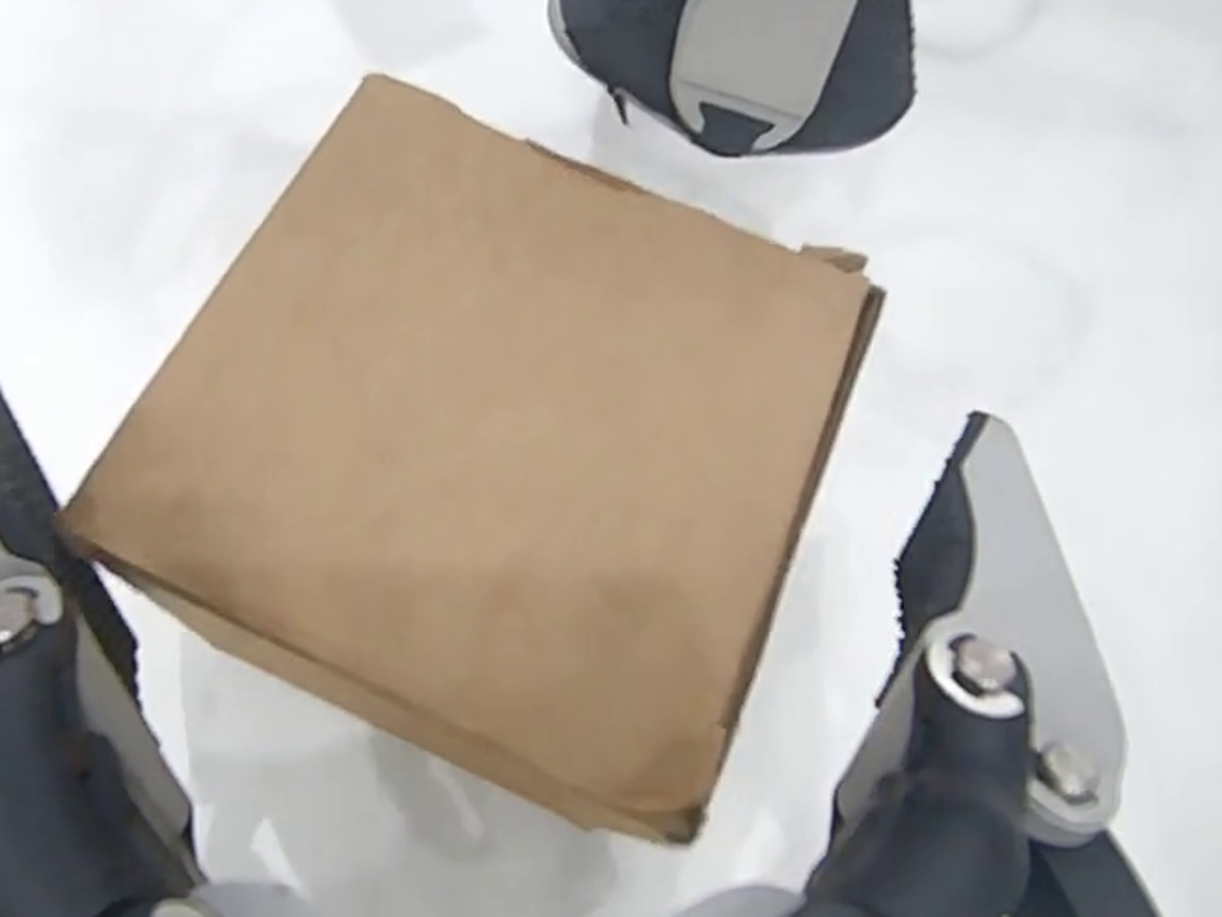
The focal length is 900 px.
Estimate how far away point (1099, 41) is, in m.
0.261
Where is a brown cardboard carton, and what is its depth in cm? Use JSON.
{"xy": [440, 504], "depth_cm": 9.7}
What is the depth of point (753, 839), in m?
0.163
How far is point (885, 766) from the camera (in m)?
0.082
